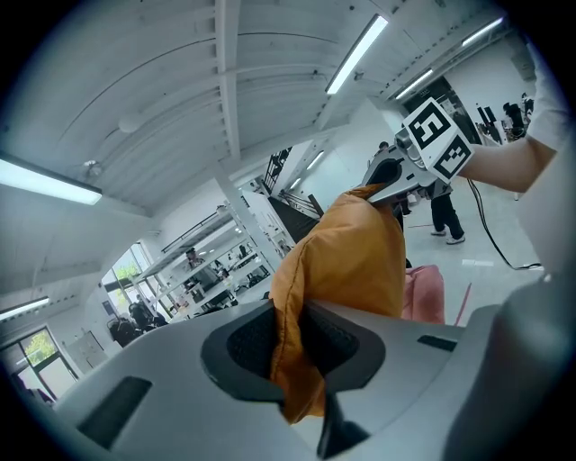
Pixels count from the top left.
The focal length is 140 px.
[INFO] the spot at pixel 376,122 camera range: 2.5 meters
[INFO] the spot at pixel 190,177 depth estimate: 2.1 meters
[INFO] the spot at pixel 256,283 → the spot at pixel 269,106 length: 3.1 meters
